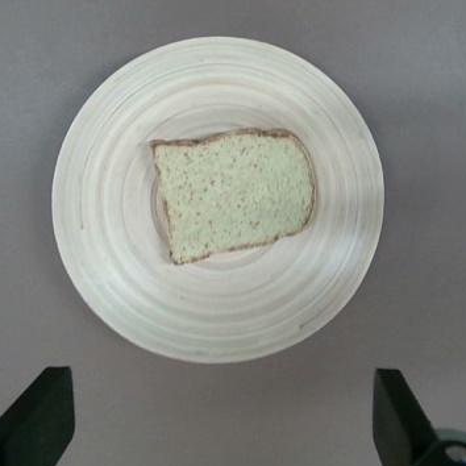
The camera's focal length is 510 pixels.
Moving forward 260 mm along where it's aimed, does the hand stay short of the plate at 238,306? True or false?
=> True
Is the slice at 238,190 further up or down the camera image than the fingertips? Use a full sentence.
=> In the camera image, the slice at 238,190 appears further up.
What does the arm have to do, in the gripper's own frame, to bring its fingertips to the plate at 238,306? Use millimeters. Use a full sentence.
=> It's 7 mm to the left, 66 mm down and 333 mm forward.
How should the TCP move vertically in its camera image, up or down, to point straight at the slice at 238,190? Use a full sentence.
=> To face the slice at 238,190 head-on, the arm should shift in its camera frame up.
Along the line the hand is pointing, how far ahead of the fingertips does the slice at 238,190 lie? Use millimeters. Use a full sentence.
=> The fingertips would draw level with the slice at 238,190 after a forward move of 312 mm.
